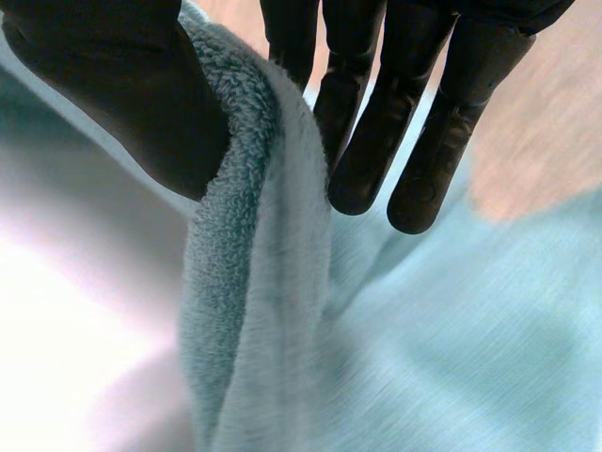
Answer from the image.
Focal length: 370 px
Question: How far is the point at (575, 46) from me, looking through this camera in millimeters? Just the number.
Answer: 499

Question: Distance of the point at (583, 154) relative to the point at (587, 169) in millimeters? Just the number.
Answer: 22

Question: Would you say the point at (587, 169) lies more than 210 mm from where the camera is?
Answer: yes

